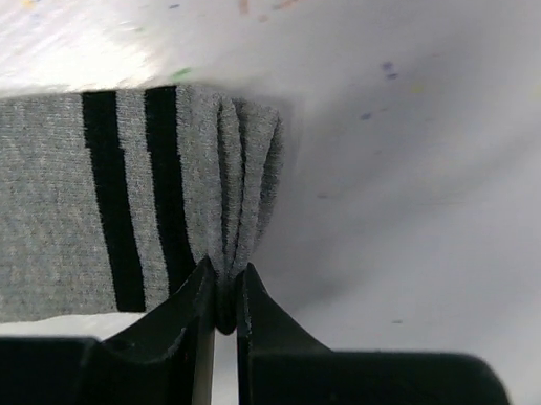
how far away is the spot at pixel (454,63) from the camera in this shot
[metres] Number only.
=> 0.140
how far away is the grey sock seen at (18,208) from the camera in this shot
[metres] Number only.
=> 0.136
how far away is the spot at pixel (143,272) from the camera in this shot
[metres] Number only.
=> 0.146
